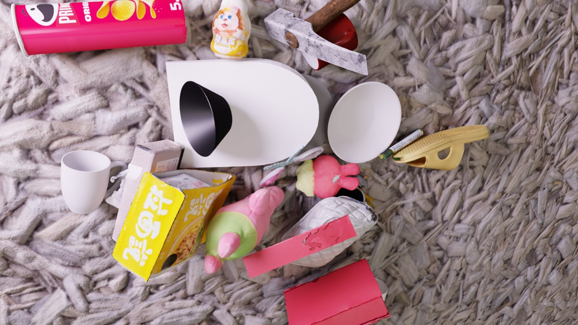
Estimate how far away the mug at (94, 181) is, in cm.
69.3
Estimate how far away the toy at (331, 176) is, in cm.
85.5
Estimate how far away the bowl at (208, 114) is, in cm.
68.2
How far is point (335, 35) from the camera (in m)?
0.692
